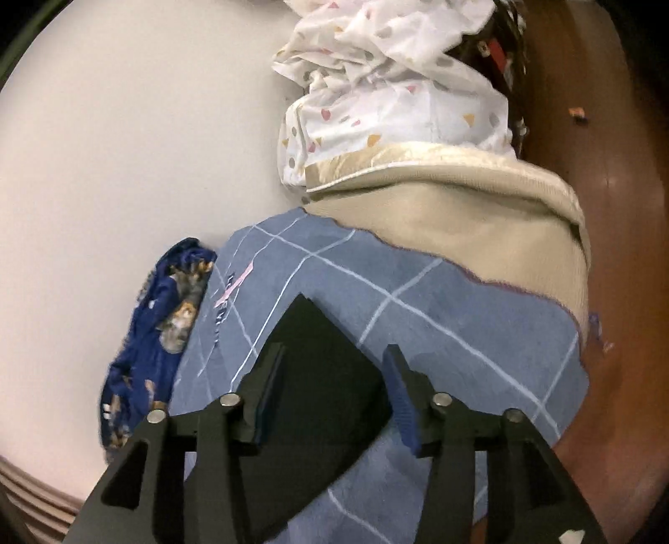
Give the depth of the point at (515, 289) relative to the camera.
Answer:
142 mm
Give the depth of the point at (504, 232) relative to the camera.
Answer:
208 mm
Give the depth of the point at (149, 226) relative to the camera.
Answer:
535 mm
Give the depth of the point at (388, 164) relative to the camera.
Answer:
320 mm
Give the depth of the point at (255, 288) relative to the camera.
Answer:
318 mm
